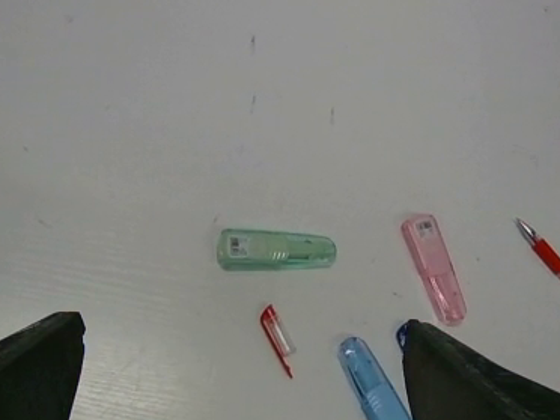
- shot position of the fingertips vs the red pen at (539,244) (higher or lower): lower
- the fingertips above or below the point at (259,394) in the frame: above
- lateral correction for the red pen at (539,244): right
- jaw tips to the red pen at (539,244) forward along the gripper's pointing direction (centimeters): 22.9
